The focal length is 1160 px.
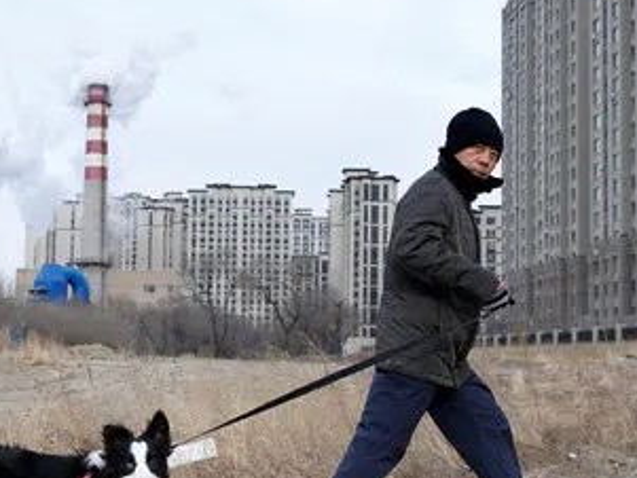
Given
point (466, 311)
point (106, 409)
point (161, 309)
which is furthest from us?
point (161, 309)

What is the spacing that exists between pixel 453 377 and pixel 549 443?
18.5ft

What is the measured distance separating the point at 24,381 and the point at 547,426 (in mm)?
21466

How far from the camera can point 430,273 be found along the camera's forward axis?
215 inches

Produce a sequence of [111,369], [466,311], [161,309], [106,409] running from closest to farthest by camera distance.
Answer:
[466,311], [106,409], [111,369], [161,309]

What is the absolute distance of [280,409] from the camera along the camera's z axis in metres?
10.9

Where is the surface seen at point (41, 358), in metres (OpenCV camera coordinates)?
(-9.53, 4.11, 39.15)

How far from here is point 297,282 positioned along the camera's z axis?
78.0 m

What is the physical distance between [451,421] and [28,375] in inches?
1139

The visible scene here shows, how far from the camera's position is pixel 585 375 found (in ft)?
69.8

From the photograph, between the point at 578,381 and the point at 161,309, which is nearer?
the point at 578,381

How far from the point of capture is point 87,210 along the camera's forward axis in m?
73.0

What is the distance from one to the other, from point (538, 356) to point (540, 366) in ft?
15.4

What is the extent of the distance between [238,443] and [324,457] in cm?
72

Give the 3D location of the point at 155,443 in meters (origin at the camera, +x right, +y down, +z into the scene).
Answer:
(-0.68, 0.85, 4.76)

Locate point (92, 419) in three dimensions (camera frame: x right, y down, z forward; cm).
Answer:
(-224, 180, 1133)

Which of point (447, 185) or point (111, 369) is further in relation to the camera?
point (111, 369)

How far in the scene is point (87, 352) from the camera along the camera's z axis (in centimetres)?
4868

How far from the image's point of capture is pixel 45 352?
136ft

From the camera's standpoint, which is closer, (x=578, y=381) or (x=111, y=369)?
(x=578, y=381)

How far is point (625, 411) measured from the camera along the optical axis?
468 inches

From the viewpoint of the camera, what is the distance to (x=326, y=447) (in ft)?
32.1

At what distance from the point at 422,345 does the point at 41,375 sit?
2859 centimetres
